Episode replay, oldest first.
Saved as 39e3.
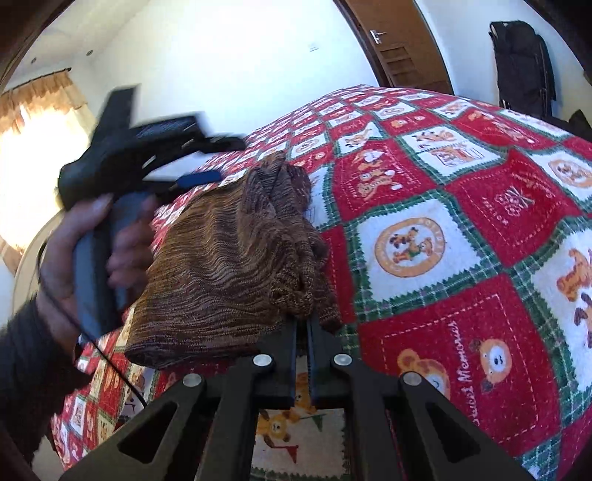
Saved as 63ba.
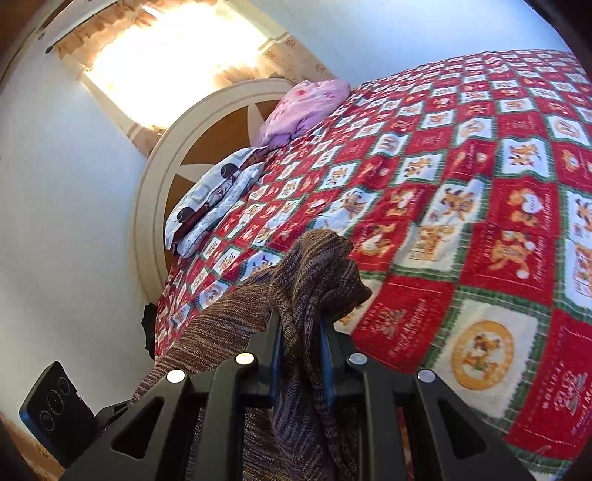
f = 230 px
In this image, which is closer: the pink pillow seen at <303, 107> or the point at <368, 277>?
the point at <368, 277>

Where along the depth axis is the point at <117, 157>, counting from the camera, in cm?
86.2cm

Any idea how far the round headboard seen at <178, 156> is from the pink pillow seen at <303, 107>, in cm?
71.8cm

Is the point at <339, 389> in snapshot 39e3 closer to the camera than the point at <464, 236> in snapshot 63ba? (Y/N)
Y

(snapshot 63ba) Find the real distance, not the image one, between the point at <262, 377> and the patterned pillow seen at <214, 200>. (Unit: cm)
91.1cm

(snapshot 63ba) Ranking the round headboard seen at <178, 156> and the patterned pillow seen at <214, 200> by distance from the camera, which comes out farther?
the round headboard

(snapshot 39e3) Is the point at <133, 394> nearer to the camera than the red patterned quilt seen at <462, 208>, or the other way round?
the red patterned quilt seen at <462, 208>

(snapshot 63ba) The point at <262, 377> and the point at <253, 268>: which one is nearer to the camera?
the point at <262, 377>

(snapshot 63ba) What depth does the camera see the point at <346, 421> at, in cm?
8.2cm

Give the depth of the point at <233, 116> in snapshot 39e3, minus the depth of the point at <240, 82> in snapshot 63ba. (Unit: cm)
75.0cm

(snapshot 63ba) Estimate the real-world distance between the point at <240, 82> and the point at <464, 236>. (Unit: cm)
154.0cm

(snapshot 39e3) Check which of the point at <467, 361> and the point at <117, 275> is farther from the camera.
the point at <117, 275>

